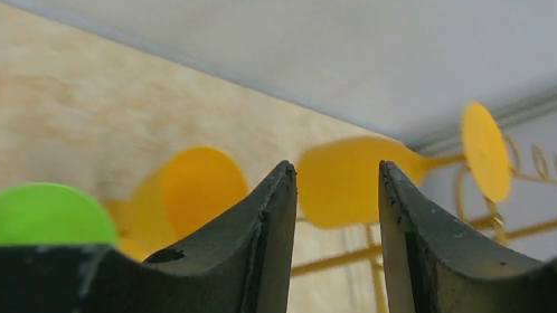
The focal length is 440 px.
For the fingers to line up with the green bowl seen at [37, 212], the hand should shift 7.2 inches left.
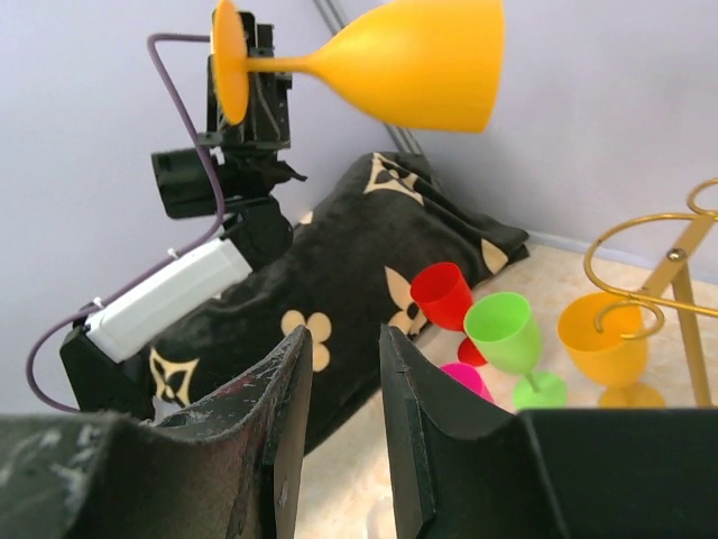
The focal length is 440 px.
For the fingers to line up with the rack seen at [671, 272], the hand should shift 7.4 inches right.
